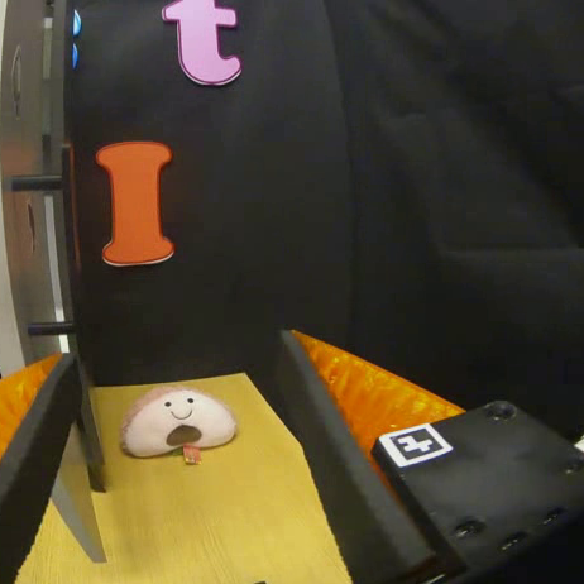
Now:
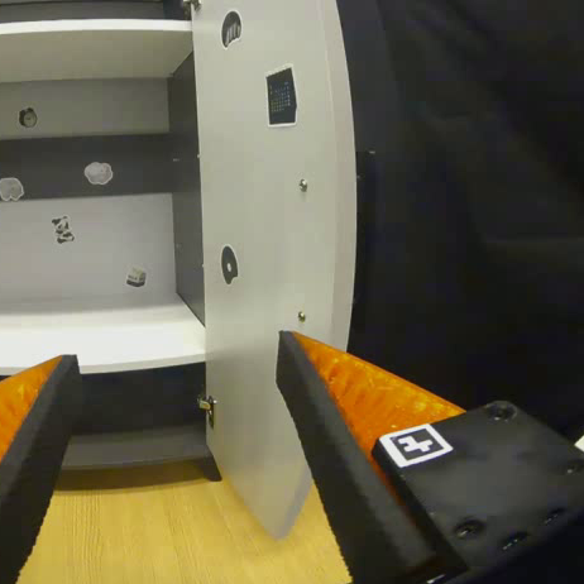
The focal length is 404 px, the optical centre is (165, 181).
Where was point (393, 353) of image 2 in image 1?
hidden
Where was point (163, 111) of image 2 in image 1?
[48, 113]
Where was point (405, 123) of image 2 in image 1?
[354, 122]
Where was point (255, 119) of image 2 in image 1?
hidden
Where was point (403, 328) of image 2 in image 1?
[354, 343]
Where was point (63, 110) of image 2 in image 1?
out of view
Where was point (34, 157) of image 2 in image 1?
out of view
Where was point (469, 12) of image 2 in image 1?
out of view
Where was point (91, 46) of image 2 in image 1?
out of view
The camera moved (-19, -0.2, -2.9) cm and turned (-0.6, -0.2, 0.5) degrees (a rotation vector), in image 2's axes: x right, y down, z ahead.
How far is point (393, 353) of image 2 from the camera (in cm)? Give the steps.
Same point in image 1: hidden, so can't triangulate
Depth by eye ≈ 103.6 cm
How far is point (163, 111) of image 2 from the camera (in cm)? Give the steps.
Same point in image 1: (48, 113)
Lens distortion: too large to triangulate
Depth by eye ≈ 73.8 cm
